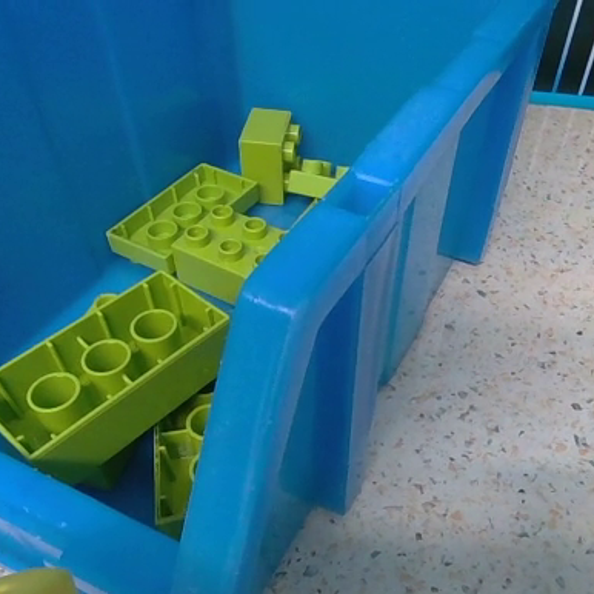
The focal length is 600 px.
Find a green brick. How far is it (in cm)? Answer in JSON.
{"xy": [73, 400], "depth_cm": 15.3}
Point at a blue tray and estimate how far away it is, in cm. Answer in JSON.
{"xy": [31, 119], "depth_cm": 19.3}
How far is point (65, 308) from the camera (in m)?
0.23
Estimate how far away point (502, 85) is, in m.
0.20
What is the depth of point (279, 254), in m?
0.10
